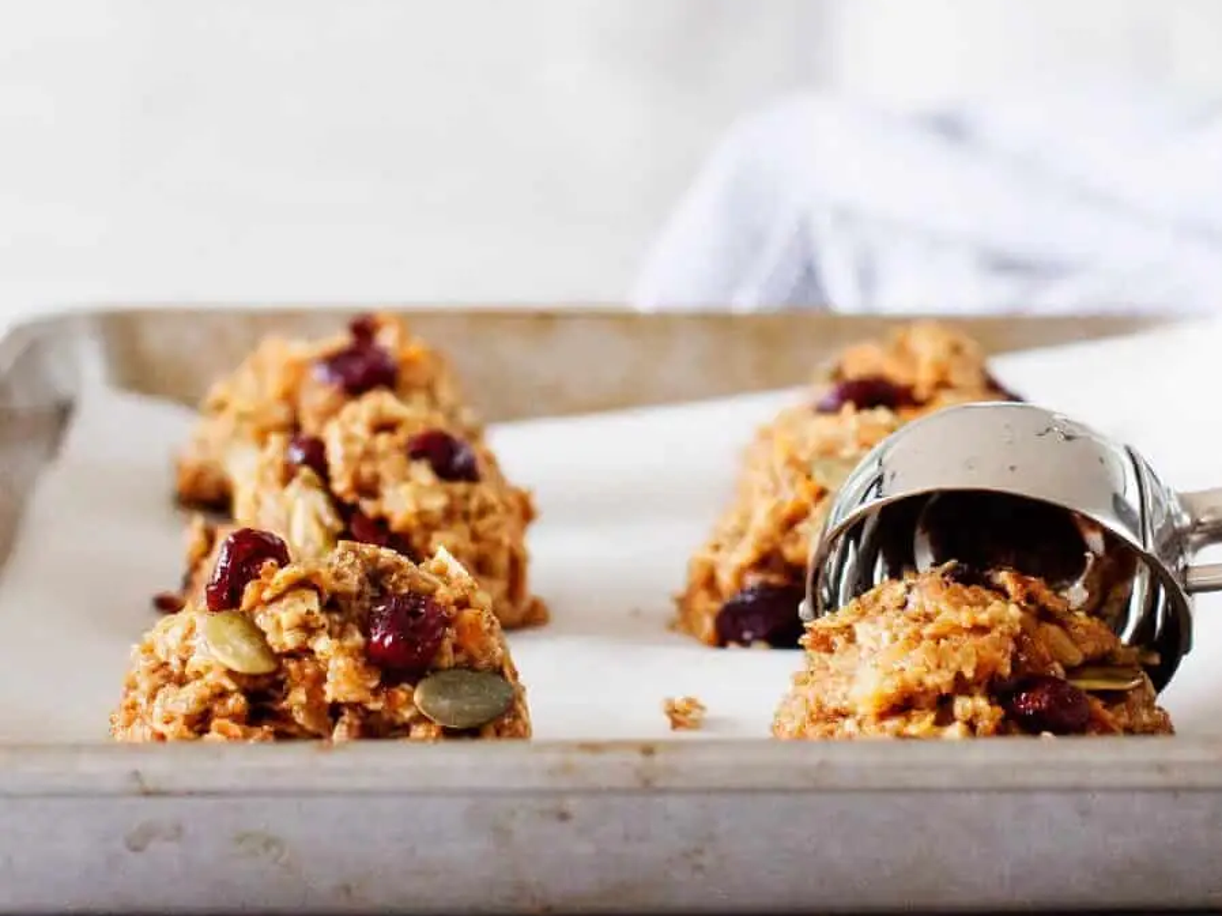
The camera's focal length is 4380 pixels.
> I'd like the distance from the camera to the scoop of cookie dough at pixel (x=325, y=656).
0.630m.
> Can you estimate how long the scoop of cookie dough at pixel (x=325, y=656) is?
0.054m.
